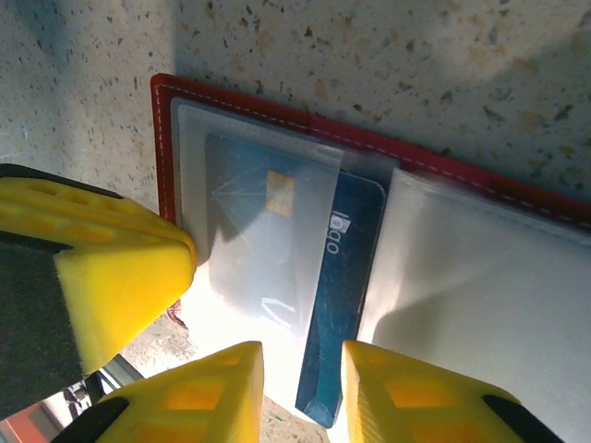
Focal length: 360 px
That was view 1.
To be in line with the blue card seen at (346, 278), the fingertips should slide 1.1 centimetres to the right.
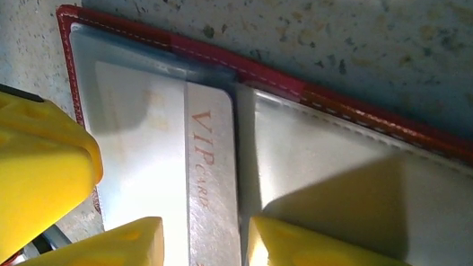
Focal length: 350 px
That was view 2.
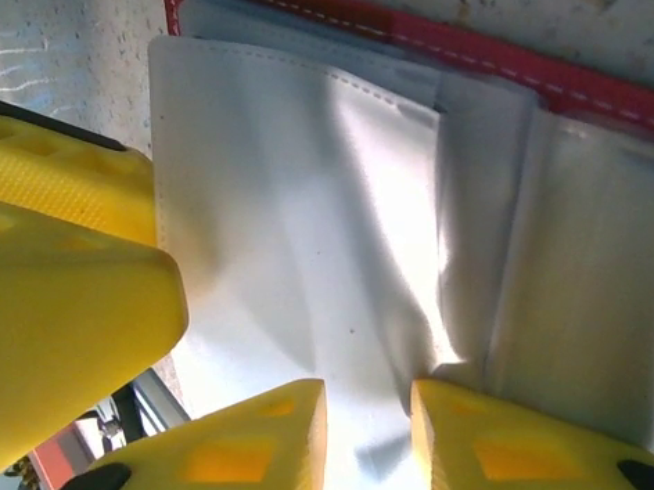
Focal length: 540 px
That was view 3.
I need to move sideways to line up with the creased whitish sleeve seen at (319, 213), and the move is 0.9 centimetres to the left.
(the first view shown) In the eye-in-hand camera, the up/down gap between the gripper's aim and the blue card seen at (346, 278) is 2.0 centimetres up.
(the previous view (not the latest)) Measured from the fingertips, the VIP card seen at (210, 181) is 1.4 centimetres away.
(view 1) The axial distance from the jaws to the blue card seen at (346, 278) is 0.8 centimetres.
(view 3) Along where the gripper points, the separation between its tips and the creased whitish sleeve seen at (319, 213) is 1.3 centimetres.
